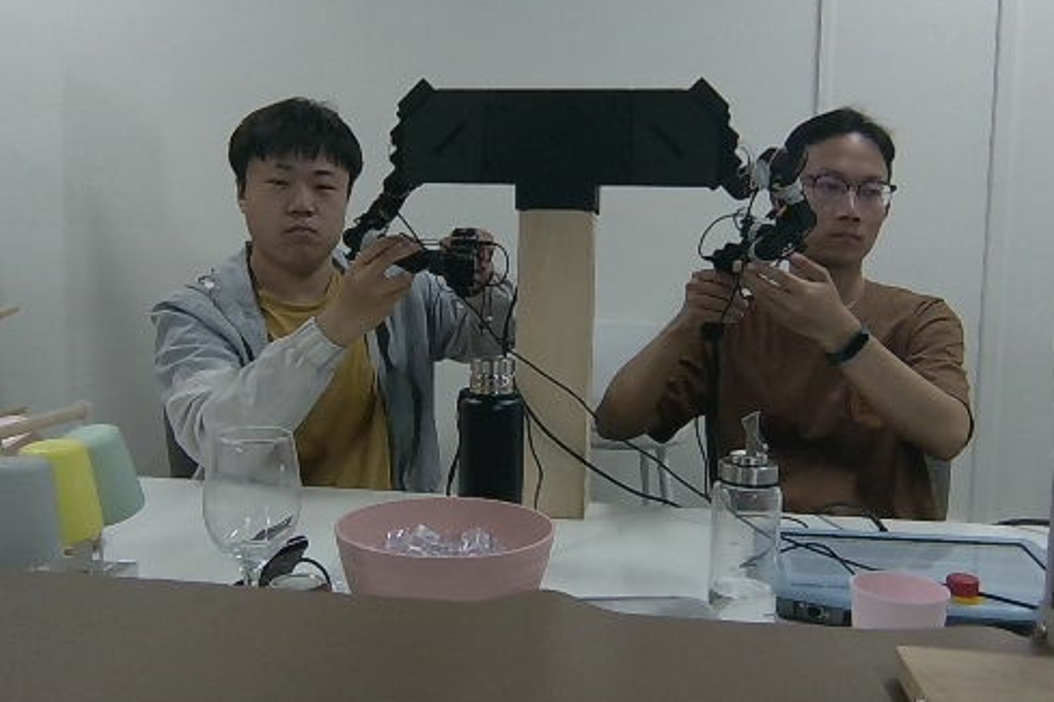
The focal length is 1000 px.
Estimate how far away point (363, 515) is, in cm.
93.0
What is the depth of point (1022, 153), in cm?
239.0
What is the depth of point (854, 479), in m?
1.59
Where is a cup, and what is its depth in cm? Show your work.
Position in the image: (886, 597)
Edges: (852, 599), (949, 599)
Span in pixels = 949 - 852 = 97 px
True span ≈ 7.8 cm
Distance from the camera = focal length × true span / span in pixels = 1000 × 7.8 / 97 = 80.4 cm
